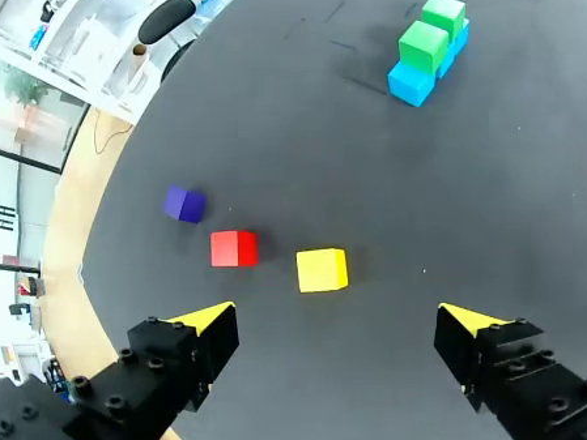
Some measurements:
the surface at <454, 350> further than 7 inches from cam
no

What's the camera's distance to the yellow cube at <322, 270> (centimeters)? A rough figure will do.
approx. 19 centimeters

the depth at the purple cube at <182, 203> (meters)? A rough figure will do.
approx. 0.26 meters

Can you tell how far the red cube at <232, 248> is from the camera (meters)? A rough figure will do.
approx. 0.23 meters

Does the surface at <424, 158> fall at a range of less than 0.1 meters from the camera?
no

